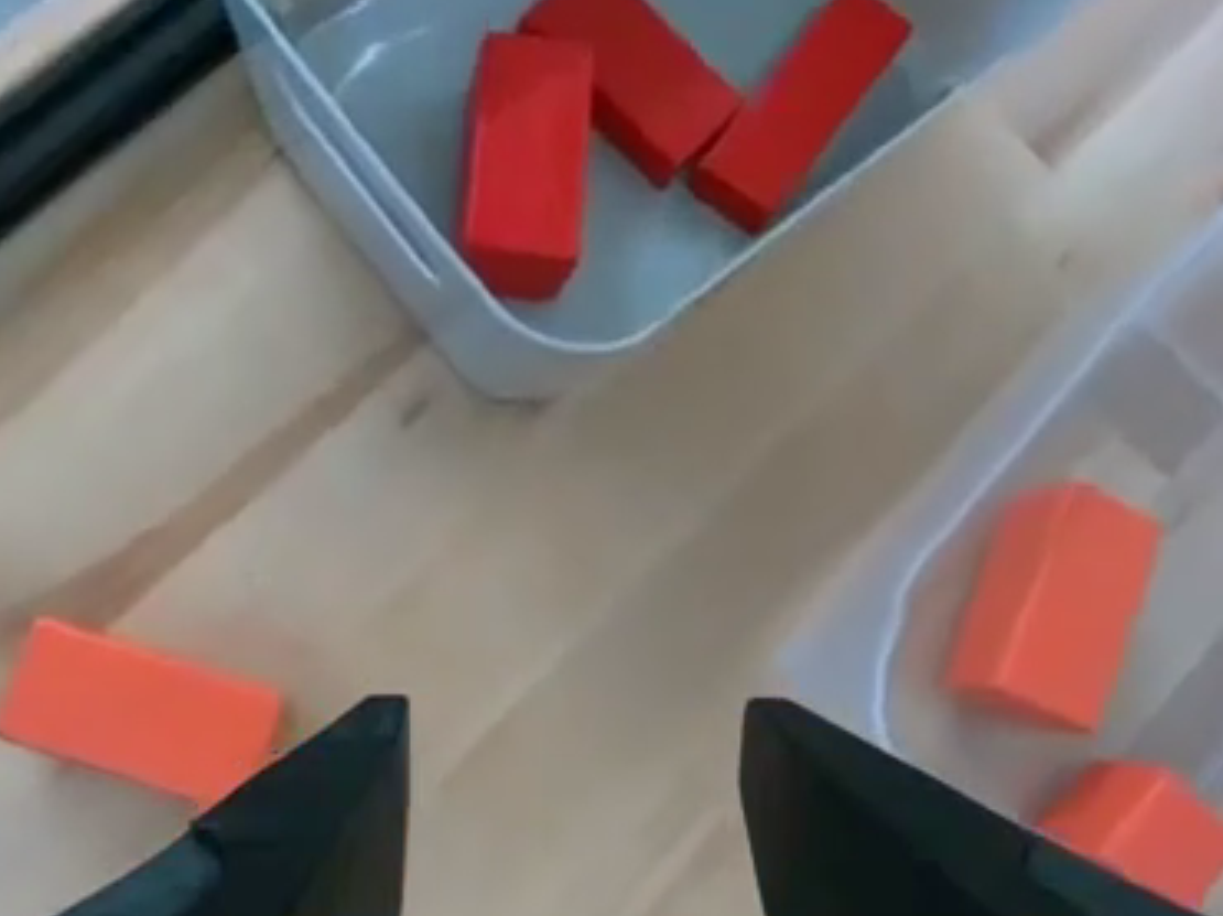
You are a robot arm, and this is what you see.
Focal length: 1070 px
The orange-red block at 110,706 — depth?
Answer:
0.246m
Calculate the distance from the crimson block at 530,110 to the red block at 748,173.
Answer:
0.064m
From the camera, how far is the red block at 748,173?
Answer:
0.294m
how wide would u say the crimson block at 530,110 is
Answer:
0.030m
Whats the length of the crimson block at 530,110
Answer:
0.066m
